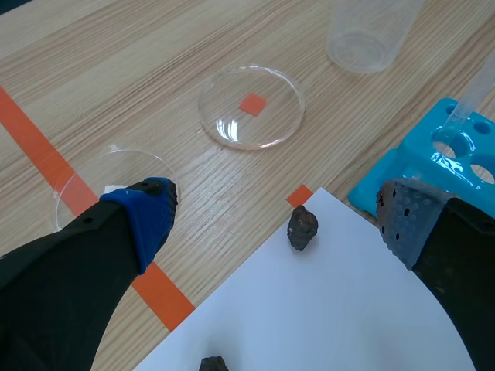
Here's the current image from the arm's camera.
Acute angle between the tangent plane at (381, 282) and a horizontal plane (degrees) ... 1
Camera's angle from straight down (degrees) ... 29
